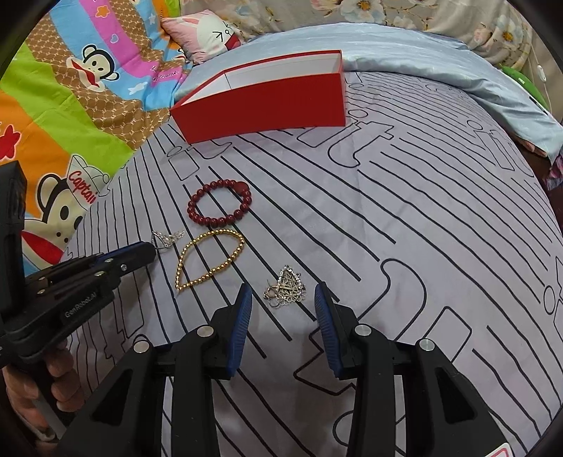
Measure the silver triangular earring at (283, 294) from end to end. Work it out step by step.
Real size ≈ 2.7 cm
Opposite edges: (272, 307), (300, 275)
Size in the image = √((300 − 272)² + (307 − 275)²) = 43 px
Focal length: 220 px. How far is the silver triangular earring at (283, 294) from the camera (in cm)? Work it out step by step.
Depth = focal length × real size ÷ size in the image = 220 × 2.7 ÷ 43 = 13.8 cm
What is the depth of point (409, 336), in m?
0.100
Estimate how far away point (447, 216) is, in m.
0.131
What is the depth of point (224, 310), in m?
0.095
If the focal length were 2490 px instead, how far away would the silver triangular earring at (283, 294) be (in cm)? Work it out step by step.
Depth = focal length × real size ÷ size in the image = 2490 × 2.7 ÷ 43 = 156.3 cm
